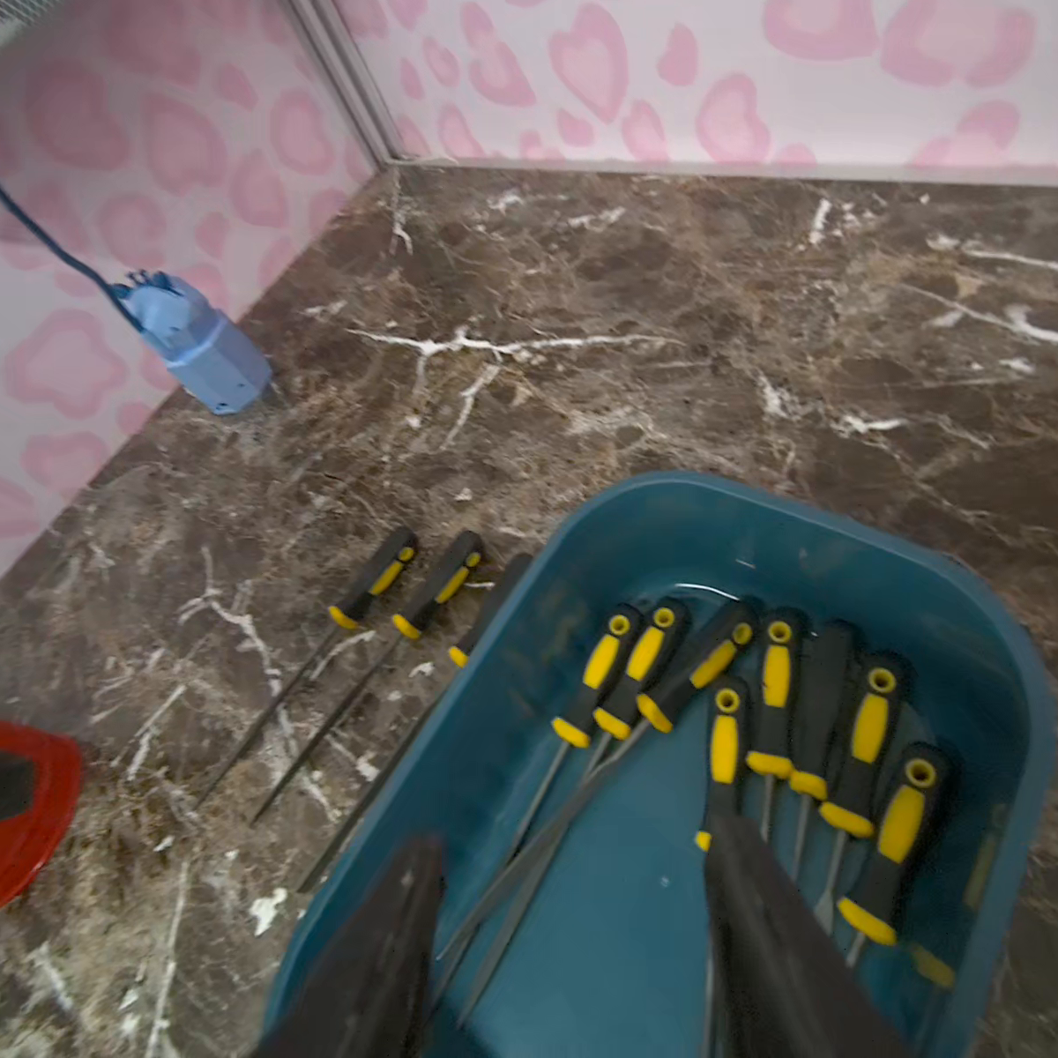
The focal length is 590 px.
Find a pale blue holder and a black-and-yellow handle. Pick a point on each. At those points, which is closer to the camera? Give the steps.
Pale blue holder: pixel (212, 354), depth ≈ 45.6 cm
Black-and-yellow handle: pixel (376, 575), depth ≈ 33.0 cm
Comparison: 33.0 < 45.6
Answer: black-and-yellow handle
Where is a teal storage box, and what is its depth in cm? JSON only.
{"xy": [599, 979], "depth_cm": 21.4}
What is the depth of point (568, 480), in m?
0.337
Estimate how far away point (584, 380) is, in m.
0.373
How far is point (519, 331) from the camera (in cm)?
41.9
